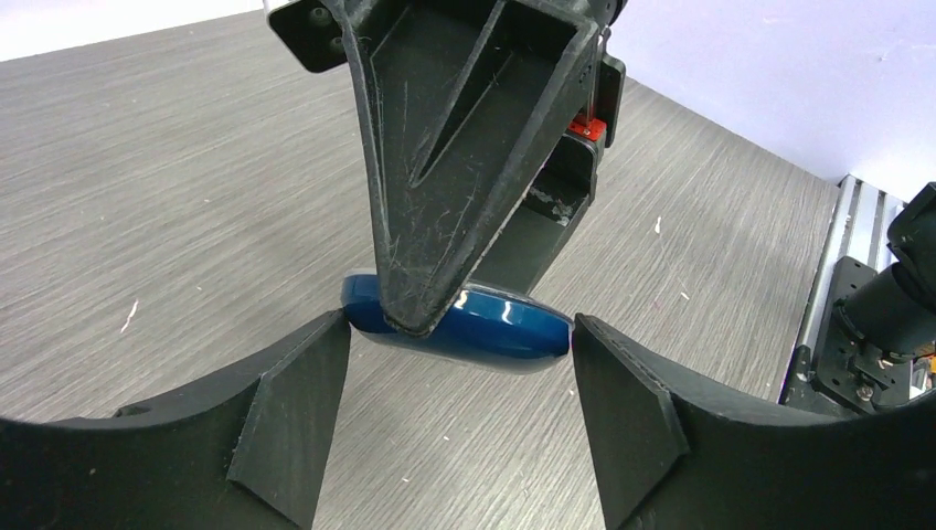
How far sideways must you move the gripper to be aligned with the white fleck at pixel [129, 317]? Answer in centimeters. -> left 21.1 cm
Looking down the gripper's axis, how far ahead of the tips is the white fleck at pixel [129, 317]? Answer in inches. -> 3.4 in
